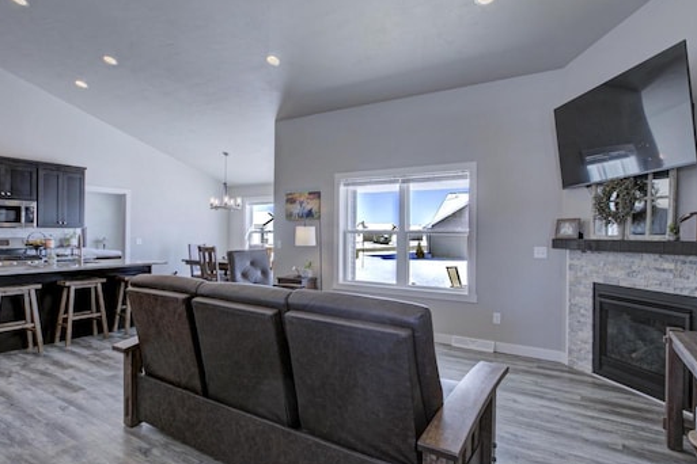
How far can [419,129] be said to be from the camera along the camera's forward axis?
200 inches

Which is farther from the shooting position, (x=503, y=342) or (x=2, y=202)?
(x=2, y=202)

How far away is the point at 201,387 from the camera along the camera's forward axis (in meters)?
2.24

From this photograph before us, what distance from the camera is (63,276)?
15.1 feet

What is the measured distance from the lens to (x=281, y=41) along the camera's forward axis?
13.9 ft

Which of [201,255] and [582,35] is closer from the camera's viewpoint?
[582,35]

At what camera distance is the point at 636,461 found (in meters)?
2.42

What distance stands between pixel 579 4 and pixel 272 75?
10.4 ft

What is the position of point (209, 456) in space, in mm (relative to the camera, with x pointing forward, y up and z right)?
(2271, -1252, -776)

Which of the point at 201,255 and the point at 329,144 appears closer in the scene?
the point at 329,144

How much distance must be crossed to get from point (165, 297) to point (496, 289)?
142 inches

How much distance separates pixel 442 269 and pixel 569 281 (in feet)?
4.53

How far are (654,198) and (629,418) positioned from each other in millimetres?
1678

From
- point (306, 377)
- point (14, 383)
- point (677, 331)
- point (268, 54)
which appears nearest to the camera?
point (306, 377)

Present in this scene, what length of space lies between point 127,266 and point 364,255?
310 cm

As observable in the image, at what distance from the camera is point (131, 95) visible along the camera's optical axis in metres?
6.16

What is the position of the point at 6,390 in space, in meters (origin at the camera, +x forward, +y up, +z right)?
(3.11, -1.24, -2.69)

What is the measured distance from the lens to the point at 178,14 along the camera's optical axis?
407 centimetres

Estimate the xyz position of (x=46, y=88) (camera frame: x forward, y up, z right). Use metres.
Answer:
(6.48, 2.34, -4.93)

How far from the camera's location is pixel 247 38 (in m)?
4.31

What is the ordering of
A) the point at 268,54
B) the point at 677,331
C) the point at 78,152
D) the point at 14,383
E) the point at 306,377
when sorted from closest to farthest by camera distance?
the point at 306,377 → the point at 677,331 → the point at 14,383 → the point at 268,54 → the point at 78,152

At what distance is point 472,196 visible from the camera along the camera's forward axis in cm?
478

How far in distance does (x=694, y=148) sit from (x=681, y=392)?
156 centimetres
